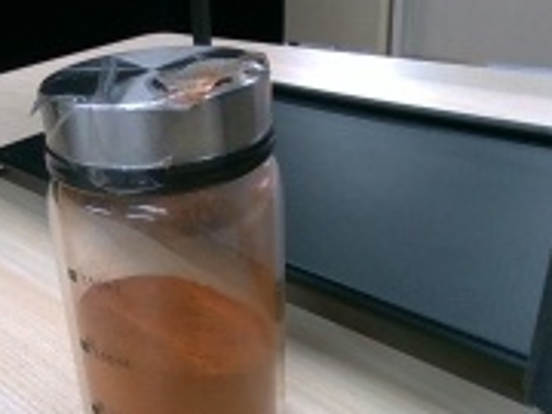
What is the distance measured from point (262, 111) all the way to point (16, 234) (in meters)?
0.215

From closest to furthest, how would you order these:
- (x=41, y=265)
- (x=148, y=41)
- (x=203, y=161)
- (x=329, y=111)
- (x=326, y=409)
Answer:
(x=203, y=161)
(x=326, y=409)
(x=41, y=265)
(x=329, y=111)
(x=148, y=41)

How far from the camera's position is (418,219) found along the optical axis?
1.017 ft

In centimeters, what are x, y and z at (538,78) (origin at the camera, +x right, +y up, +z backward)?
(17.8, 9.0, -51.2)

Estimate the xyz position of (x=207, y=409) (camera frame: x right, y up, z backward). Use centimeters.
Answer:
(-1.9, -5.4, -17.7)

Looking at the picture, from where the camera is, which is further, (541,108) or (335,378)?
(541,108)

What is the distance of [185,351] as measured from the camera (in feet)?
0.553

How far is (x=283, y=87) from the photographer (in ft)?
1.524

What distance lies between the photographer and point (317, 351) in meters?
0.245

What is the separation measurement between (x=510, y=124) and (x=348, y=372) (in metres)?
0.221

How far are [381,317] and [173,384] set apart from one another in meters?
0.092

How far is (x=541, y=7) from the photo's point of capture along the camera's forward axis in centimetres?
162.6

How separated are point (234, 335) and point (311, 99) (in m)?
0.299

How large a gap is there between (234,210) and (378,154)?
0.228 m

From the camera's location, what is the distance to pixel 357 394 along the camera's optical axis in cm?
22.4

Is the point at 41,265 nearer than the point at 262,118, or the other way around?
the point at 262,118

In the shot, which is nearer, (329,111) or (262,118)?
(262,118)

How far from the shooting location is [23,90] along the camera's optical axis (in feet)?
1.834

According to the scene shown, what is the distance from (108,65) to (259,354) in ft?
0.292

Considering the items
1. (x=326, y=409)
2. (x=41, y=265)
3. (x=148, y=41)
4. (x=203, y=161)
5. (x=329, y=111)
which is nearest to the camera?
(x=203, y=161)

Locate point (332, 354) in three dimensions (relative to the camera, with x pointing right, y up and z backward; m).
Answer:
(0.019, -0.052, -0.243)

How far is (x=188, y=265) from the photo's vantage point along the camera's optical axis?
6.33 inches

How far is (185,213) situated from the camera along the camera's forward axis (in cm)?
15.6
